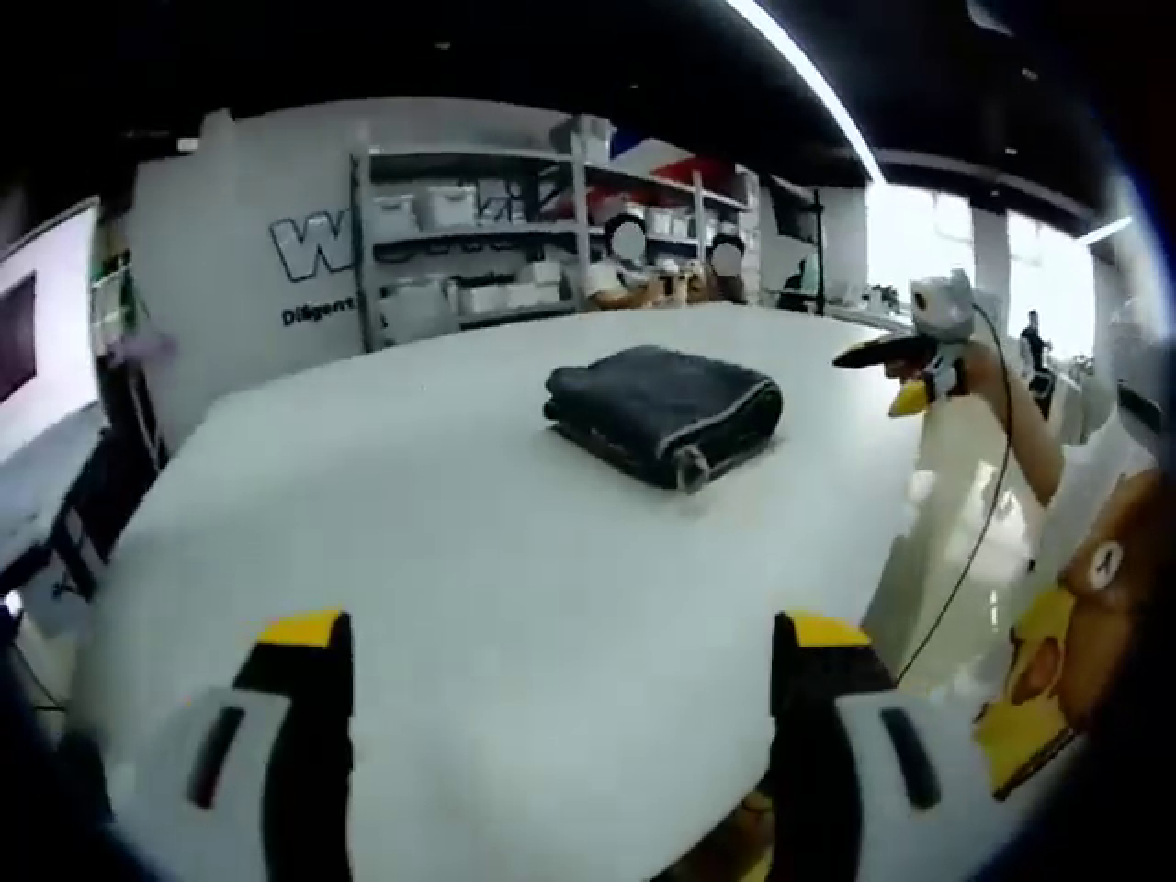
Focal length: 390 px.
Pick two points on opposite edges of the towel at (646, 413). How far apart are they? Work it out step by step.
Real size ≈ 22.3 cm
Opposite edges: (550, 392), (767, 441)
Size in the image = √((767 - 550)² + (441 - 392)²) = 222 px
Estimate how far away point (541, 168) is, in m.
2.438
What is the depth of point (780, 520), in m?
0.245
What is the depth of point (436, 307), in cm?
164.4
